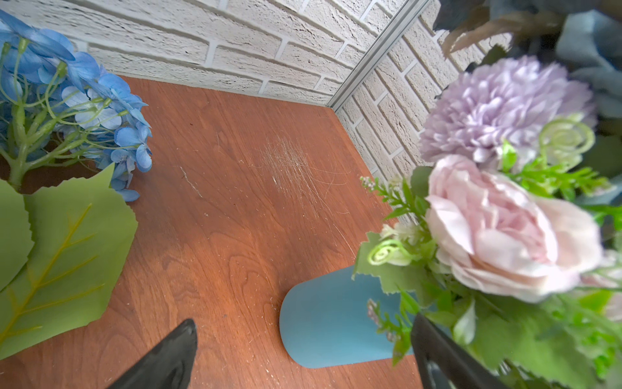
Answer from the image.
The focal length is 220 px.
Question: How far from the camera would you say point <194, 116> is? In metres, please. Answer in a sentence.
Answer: Measured from the camera, point <194, 116> is 0.367 m away.

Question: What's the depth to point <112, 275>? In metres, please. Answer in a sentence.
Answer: The image puts point <112, 275> at a depth of 0.172 m.

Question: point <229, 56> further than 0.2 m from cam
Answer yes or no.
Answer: yes

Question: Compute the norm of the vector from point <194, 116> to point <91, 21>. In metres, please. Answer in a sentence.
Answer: The direct distance between point <194, 116> and point <91, 21> works out to 0.150 m.

